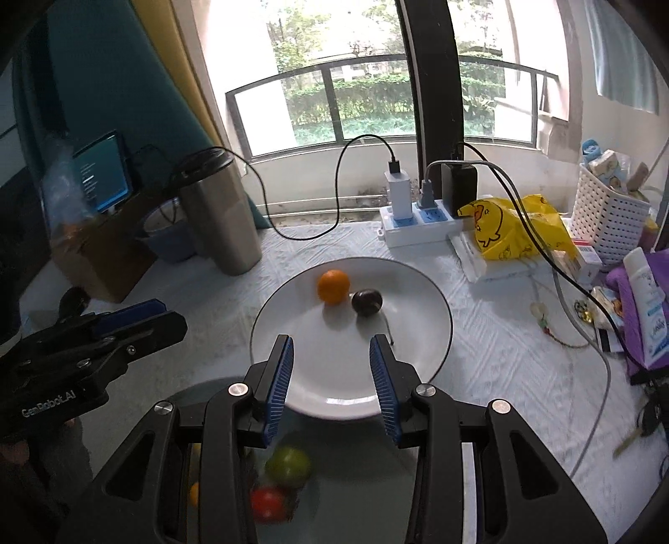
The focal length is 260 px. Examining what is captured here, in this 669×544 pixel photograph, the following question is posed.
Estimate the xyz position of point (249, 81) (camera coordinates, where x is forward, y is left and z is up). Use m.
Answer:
(1.438, 0.595, 1.411)

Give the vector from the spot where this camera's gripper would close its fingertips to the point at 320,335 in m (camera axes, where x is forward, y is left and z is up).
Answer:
(0.113, 0.011, -0.023)

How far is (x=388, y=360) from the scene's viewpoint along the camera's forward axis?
97 millimetres

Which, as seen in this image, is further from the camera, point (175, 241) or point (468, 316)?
point (175, 241)

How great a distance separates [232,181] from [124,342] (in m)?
0.24

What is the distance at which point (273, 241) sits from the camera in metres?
0.40

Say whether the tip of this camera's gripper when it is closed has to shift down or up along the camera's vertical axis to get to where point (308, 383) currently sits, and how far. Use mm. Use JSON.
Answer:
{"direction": "down", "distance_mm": 57}

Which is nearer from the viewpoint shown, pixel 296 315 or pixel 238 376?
pixel 238 376

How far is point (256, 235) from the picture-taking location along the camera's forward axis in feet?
1.16

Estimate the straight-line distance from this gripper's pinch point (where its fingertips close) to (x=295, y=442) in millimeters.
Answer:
107

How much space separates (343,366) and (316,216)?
5.863ft

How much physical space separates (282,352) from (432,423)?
0.07m

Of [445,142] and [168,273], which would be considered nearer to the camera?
[445,142]

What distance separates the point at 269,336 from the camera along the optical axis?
0.23 metres

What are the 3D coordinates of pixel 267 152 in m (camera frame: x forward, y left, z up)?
(1.824, 0.494, 0.945)

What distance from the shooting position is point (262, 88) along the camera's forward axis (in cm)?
146.3

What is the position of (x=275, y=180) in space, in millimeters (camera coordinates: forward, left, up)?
(1874, 426, 716)

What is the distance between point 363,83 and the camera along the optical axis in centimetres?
137.7

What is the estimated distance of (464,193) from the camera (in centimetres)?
28.4

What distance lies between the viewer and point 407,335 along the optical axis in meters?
0.22

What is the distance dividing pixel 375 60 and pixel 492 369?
183.3 cm

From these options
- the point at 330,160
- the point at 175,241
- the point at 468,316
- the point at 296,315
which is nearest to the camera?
the point at 468,316

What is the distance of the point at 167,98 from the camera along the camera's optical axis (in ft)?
0.80

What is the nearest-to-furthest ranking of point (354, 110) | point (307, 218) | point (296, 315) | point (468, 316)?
point (468, 316), point (296, 315), point (354, 110), point (307, 218)

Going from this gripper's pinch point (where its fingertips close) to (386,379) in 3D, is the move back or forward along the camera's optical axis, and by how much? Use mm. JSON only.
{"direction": "back", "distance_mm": 42}

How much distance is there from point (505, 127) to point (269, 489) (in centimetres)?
219.7

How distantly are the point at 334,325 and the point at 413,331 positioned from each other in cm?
7.7
